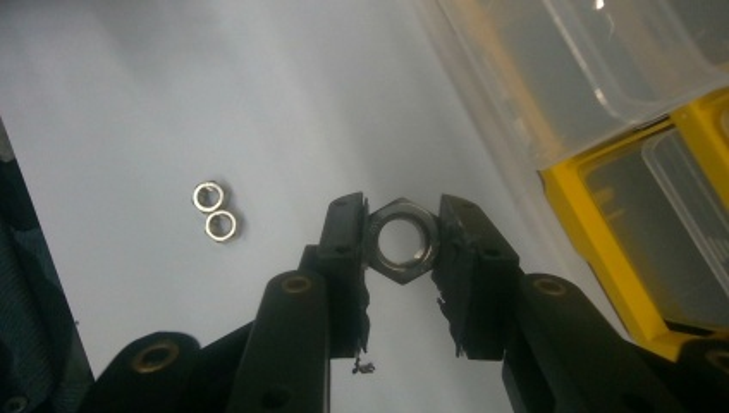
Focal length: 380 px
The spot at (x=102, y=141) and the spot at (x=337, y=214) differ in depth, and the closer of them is the spot at (x=337, y=214).
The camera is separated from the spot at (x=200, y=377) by 5.9 cm.
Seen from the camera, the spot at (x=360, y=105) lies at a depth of 28.0 cm.
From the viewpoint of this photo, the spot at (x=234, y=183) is 26.4 cm away.
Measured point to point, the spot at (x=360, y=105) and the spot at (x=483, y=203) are 11.7 cm apart.
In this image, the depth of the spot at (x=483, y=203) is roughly 27.2 cm.
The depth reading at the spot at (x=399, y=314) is 25.6 cm.
